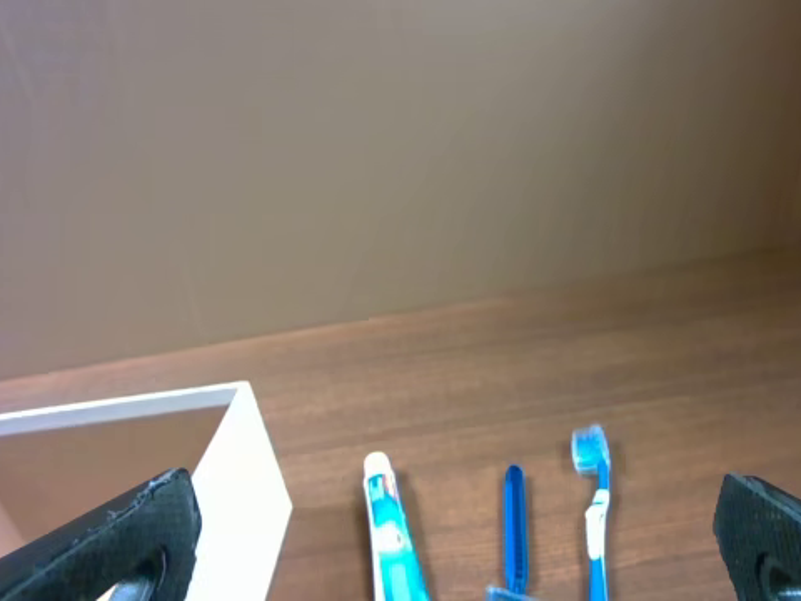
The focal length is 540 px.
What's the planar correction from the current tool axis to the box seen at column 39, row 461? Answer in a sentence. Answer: Shift 26.4 cm to the left and 15.5 cm down.
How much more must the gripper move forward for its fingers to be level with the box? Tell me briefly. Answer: 18.3 cm ahead.
